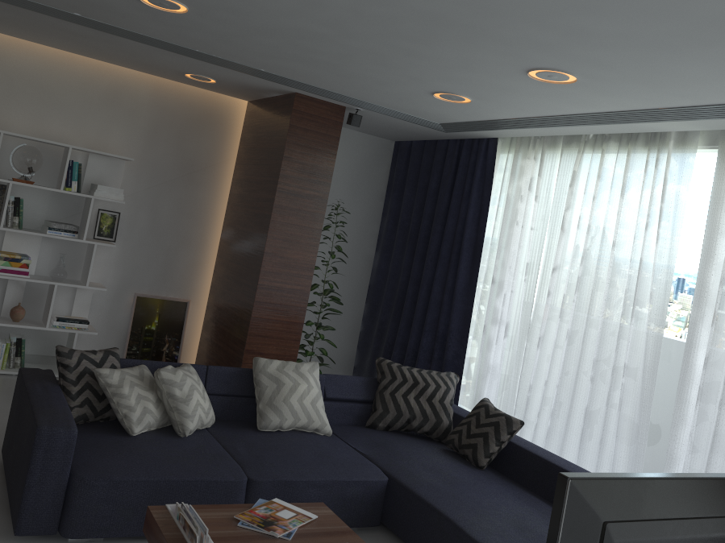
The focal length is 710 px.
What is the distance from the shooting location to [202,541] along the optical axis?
8.87 feet

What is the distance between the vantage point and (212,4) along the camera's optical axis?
3.43 metres

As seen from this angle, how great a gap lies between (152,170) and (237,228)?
0.92m

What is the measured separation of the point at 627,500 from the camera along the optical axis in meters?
1.06

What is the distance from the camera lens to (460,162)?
6.13 meters

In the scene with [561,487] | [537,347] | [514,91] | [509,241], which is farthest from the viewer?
[509,241]

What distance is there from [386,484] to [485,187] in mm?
2763

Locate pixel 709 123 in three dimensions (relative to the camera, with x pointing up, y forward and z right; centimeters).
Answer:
(84, 400, 196)

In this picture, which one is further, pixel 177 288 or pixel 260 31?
pixel 177 288

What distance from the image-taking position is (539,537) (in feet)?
11.7

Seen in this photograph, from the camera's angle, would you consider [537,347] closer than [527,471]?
No

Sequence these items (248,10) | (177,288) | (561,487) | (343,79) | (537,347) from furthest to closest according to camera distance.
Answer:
(177,288)
(537,347)
(343,79)
(248,10)
(561,487)

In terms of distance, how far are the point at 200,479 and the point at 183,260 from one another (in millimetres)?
3207

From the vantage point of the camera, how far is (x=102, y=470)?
328 centimetres

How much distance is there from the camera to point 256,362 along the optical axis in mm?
4460

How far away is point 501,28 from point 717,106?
1361 millimetres

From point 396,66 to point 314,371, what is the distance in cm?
198

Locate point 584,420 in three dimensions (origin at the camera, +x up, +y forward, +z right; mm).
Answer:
(-960, 4794, 1443)

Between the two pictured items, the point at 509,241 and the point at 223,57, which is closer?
the point at 223,57

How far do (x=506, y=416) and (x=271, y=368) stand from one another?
147 centimetres

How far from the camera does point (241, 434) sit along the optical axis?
164 inches

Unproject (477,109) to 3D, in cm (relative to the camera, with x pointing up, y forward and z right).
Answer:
(111, 481, 79)

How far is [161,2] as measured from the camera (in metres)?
3.55
